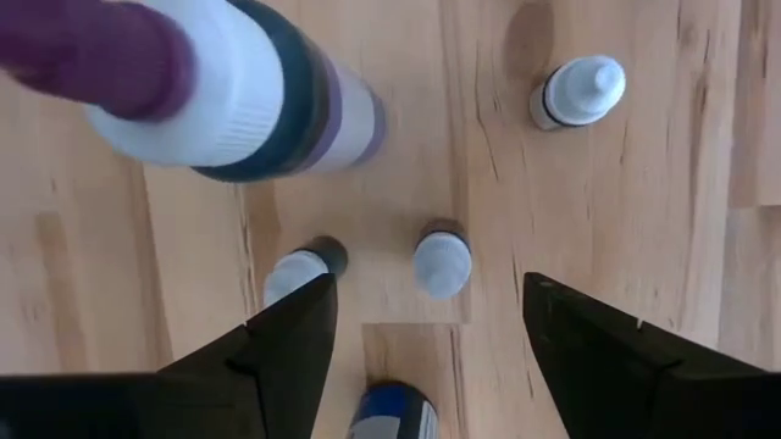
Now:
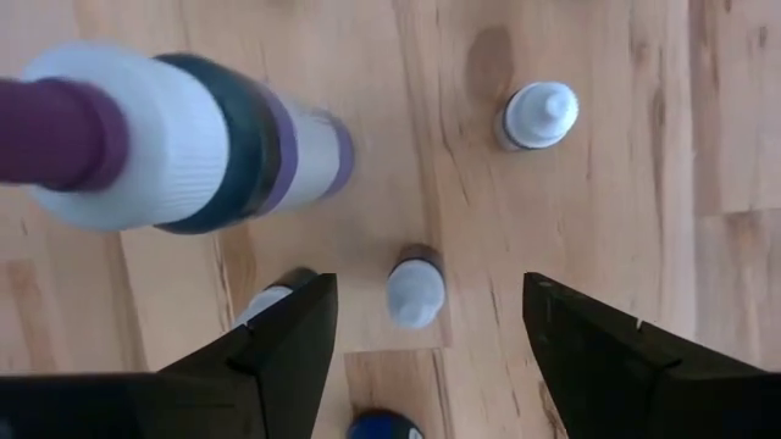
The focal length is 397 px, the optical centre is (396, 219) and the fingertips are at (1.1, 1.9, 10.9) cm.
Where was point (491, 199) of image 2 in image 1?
[521, 177]
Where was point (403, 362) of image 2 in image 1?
[420, 335]
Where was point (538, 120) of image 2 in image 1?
[584, 93]
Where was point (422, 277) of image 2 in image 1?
[450, 250]
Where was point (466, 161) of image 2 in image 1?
[499, 137]
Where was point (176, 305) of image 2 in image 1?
[198, 267]
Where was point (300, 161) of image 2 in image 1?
[343, 123]
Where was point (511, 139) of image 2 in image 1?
[550, 115]
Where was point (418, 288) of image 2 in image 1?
[446, 260]
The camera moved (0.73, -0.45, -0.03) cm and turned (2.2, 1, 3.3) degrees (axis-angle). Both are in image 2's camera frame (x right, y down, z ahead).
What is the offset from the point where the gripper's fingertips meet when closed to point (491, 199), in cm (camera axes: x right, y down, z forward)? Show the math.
In image 1: (521, 177)
Lens distortion: small
With the camera's turn undone = (521, 177) rotated by (-2.2, -1, -3.3) degrees = (511, 186)
Parallax in x = 511 − 491 = 20 px
Pixels from centre = 511 − 396 = 115 px
Depth = (focal length × move right − pixels from centre × move ahead) ÷ parallax = (397 × 0.73 − 115 × (-0.03)) ÷ 20 = (289.81 − (-3.45)) ÷ 20 = 293.26 ÷ 20 = 14.7 cm
Right of the camera = (x − centre x) × depth ÷ focal length = (491 − 396) × 14.7 ÷ 397 = 3.5 cm
Down from the camera = (y − centre y) × depth ÷ focal length = (199 − 219) × 14.7 ÷ 397 = -0.7 cm
Offset = (right, down, depth) − fingertips = (3.5, -0.7, 14.7) − (1.1, 1.9, 10.9) = (2.4, -2.6, 3.8) cm
If I closed now, would that point be between the fingertips? no
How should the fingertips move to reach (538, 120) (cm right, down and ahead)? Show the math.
In image 1: (584, 93)
Lens distortion: small
With the camera's turn undone = (584, 93) rotated by (-2.2, -1, -3.3) degrees = (566, 100)
Parallax in x = 566 − 538 = 28 px
Pixels from centre = 566 − 396 = 170 px
Depth = (focal length × move right − pixels from centre × move ahead) ÷ parallax = (397 × 0.73 − 170 × (-0.03)) ÷ 28 = (289.81 − (-5.1)) ÷ 28 = 294.91 ÷ 28 = 10.5 cm
Right of the camera = (x − centre x) × depth ÷ focal length = (538 − 396) × 10.5 ÷ 397 = 3.8 cm
Down from the camera = (y − centre y) × depth ÷ focal length = (120 − 219) × 10.5 ÷ 397 = -2.6 cm
Offset = (right, down, depth) − fingertips = (3.8, -2.6, 10.5) − (1.1, 1.9, 10.9) = (2.7, -4.5, -0.4) cm
If I closed now, would that point be between the fingertips? no
